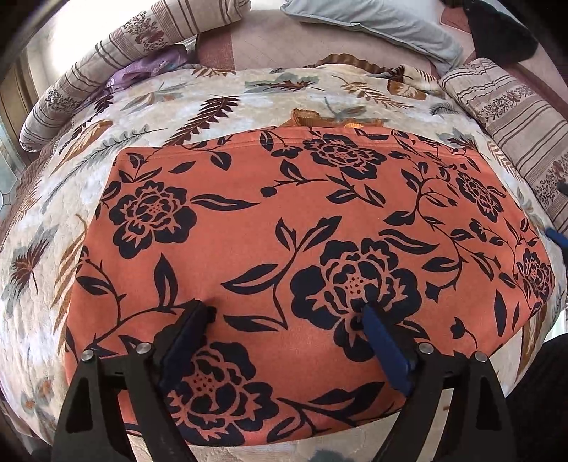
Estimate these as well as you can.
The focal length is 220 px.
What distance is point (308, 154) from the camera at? 18.2 centimetres
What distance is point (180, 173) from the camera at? 16.6 centimetres
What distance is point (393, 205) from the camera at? 14.9 centimetres
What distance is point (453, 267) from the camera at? 11.4 centimetres
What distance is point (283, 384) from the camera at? 8.4 centimetres
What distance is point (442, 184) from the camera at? 17.0 centimetres
